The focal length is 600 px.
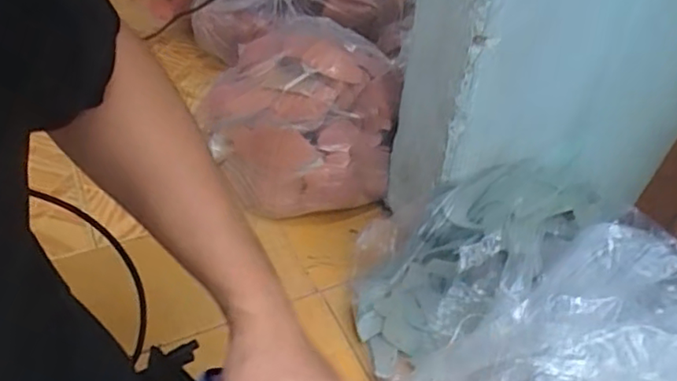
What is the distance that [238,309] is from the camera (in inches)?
13.90

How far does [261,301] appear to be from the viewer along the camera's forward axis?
0.354m

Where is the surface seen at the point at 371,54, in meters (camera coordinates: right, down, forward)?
(0.043, -0.175, 0.765)

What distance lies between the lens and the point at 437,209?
2.083ft

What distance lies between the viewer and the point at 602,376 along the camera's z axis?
0.491 m

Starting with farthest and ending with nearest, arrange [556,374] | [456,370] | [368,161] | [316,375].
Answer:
[368,161] > [456,370] > [556,374] > [316,375]

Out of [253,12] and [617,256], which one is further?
[253,12]

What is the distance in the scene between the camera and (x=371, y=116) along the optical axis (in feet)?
2.341

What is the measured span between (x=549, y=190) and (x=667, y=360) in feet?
0.676

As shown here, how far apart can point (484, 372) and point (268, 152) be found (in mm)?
355

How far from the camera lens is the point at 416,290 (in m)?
0.679

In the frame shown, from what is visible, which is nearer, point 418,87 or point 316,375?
point 316,375

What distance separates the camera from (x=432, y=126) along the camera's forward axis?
2.148 feet

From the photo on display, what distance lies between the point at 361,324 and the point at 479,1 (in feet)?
1.165

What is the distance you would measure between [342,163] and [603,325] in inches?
12.95

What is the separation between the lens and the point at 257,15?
94.6 cm

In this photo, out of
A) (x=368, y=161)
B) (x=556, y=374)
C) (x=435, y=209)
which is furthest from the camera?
(x=368, y=161)

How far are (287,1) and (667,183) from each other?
0.632 m

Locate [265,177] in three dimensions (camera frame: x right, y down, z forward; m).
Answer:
(-0.090, -0.016, 0.740)

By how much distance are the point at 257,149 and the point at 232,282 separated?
395 millimetres

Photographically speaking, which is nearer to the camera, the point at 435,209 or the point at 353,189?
the point at 435,209

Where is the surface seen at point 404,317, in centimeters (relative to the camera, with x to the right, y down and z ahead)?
(7.2, 14.0, 65.9)

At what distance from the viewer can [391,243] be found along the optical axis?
26.27 inches
